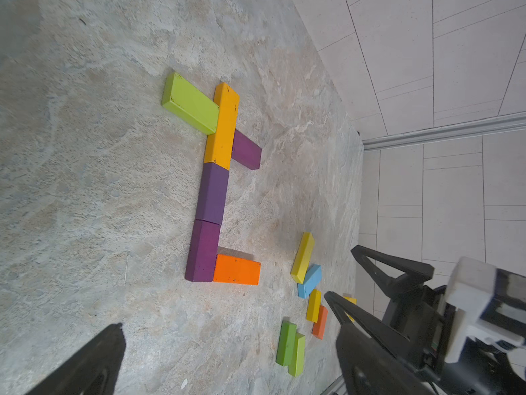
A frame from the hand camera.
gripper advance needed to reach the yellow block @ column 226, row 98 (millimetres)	218
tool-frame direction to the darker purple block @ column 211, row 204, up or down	down
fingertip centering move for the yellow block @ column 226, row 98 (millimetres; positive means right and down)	[-7, -73]
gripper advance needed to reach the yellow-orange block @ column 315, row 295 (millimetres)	263
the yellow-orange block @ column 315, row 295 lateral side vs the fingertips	right
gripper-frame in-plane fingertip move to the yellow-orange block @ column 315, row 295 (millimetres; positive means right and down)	[168, 268]
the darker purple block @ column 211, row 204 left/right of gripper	left
